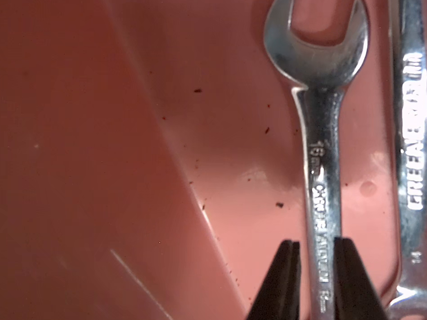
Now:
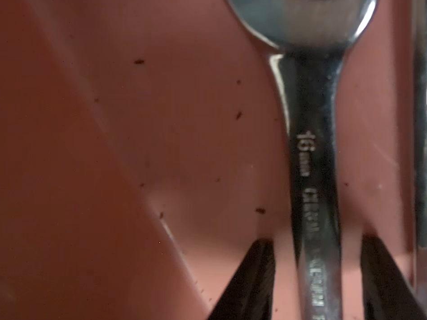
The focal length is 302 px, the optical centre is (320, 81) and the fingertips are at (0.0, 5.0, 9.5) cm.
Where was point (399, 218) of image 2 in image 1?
[386, 206]
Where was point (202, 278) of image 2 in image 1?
[231, 260]
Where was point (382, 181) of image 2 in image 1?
[372, 178]
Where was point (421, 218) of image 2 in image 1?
[402, 208]
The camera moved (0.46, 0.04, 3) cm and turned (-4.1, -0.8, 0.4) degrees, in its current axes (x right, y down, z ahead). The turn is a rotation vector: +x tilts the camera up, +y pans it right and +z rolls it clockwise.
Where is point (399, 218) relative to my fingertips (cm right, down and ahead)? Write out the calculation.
In image 1: (386, 206)
Lens distortion: small
Corrected for the turn = (386, 206) rotated by (4.1, 0.8, -0.4) degrees = (389, 181)
Shift in y = 181 - 218 = -37 px
Pixels from centre = 181 - 81 = 100 px
Depth = (focal length × move down - pixels from centre × move ahead) / shift = (302 × 0.04 - 100 × 3) / (-37) = (12.08 - 300) / (-37) = -287.92 / (-37) = 7.8 cm
Right of the camera ≈ 2.0 cm
Down from the camera ≈ 3.3 cm
From the fingertips = (right, down, depth) - fingertips = (2.0, 3.3, 7.8) - (0.0, 5.0, 9.5) = (2.0, -1.7, -1.7) cm
Would the fingertips close on that exact spot? no
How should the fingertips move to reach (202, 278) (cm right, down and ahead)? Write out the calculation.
In image 1: (231, 260)
Lens distortion: small
Corrected for the turn = (231, 260) rotated by (4.1, 0.8, -0.4) degrees = (240, 232)
Shift in y = 232 - 278 = -46 px
Pixels from centre = 232 - 81 = 151 px
Depth = (focal length × move down - pixels from centre × move ahead) / shift = (302 × 0.04 - 151 × 3) / (-46) = (12.08 - 453) / (-46) = -440.92 / (-46) = 9.6 cm
Right of the camera ≈ -3.7 cm
Down from the camera ≈ 5.9 cm
From the fingertips = (right, down, depth) - fingertips = (-3.7, 5.9, 9.6) - (0.0, 5.0, 9.5) = (-3.7, 0.9, 0.1) cm
Would the fingertips close on that exact spot? maybe
